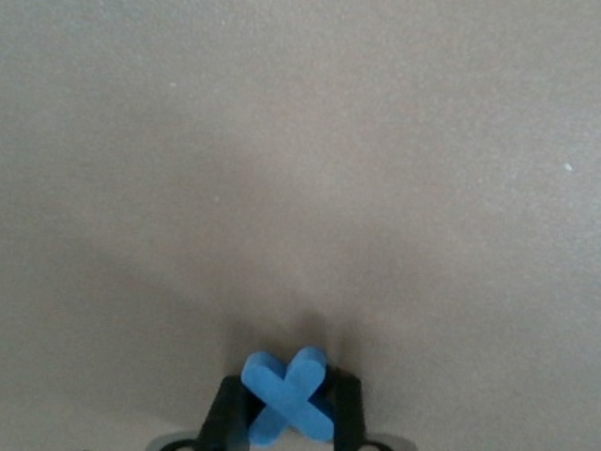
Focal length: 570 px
> Camera distance of the surface at [463, 353]?
about 15.2 centimetres
> Does the surface at [524, 261] sit beyond the 6.3 centimetres mark from the camera? Yes or no?
yes
> What depth does the camera see the surface at [298, 219] at?
about 14.7 centimetres
> How far back from the lens is the surface at [530, 59]?
about 13.6 centimetres
> Depth of the surface at [127, 311] from the viewer?
about 15.5 centimetres
> Could you estimate how far the surface at [111, 70] is from the camera?
about 14.3 centimetres
